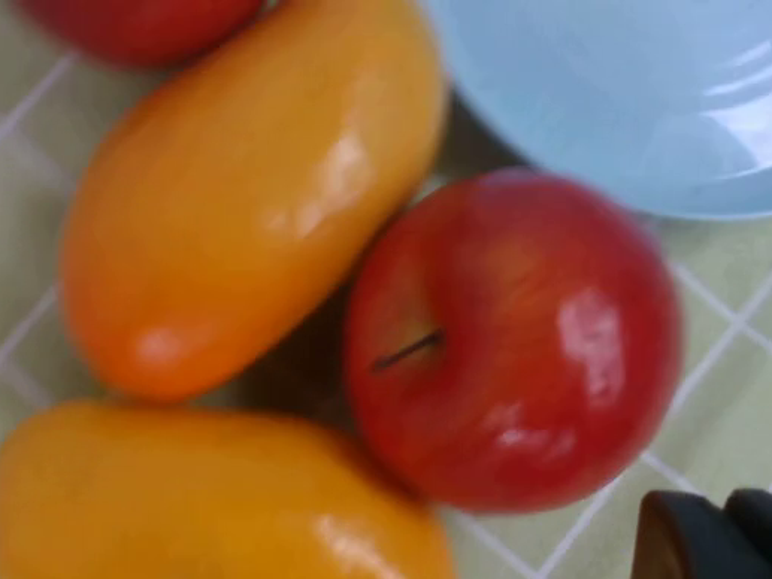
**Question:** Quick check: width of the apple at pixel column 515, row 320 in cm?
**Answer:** 8.0 centimetres

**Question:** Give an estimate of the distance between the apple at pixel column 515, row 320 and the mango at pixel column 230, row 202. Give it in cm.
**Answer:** 7.0 centimetres

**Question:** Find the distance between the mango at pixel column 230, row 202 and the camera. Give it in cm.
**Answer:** 20.7 centimetres

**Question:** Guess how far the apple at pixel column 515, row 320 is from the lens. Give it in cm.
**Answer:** 19.5 centimetres

